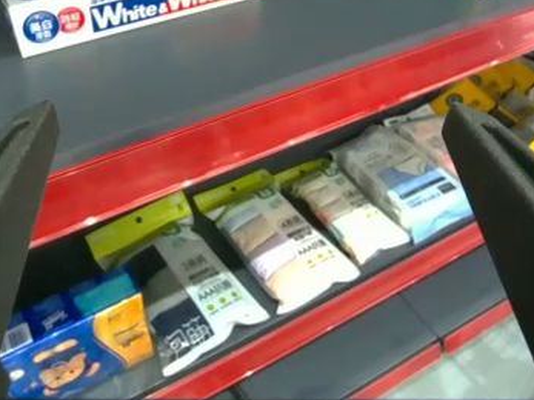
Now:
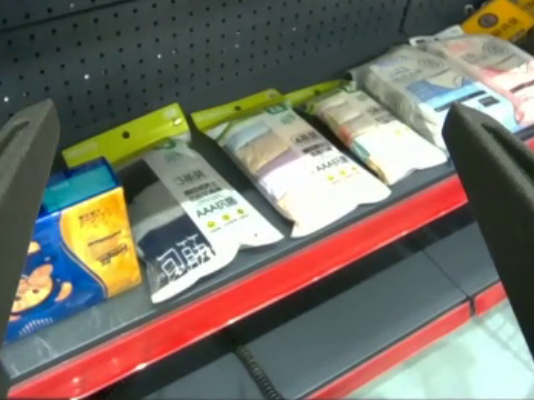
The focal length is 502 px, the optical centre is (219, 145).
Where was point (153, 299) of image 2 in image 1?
[163, 372]
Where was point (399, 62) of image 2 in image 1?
[372, 147]
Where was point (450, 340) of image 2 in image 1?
[423, 375]
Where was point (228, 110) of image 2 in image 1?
[225, 190]
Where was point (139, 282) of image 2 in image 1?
[152, 355]
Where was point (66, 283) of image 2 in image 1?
[95, 363]
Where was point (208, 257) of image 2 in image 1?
[208, 336]
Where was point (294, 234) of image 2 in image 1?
[280, 311]
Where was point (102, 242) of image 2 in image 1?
[124, 332]
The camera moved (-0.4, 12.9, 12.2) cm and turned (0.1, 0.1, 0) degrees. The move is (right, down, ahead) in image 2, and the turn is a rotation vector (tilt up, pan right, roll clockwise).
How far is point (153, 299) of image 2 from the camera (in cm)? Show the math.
In image 1: (163, 372)
Lens distortion: small
Corrected for the turn = (163, 372) rotated by (-0.1, -0.1, 0) degrees = (162, 373)
Parallax in y = 373 - 299 = 74 px
Pixels from centre = 373 - 145 = 228 px
Depth = (focal length · move down - pixels from centre · move ahead) / parallax = (502 · 12.9 - 228 · 12.2) / 74 = (6475.8 - 2781.6) / 74 = 3694.2 / 74 = 49.9 cm
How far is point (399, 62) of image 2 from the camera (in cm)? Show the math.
In image 1: (372, 147)
Lens distortion: small
Corrected for the turn = (372, 147) rotated by (-0.1, -0.1, 0) degrees = (371, 148)
Parallax in y = 148 - 62 = 86 px
Pixels from centre = 148 - 145 = 3 px
Depth = (focal length · move down - pixels from centre · move ahead) / parallax = (502 · 12.9 - 3 · 12.2) / 86 = (6475.8 - 36.6) / 86 = 6439.2 / 86 = 74.9 cm
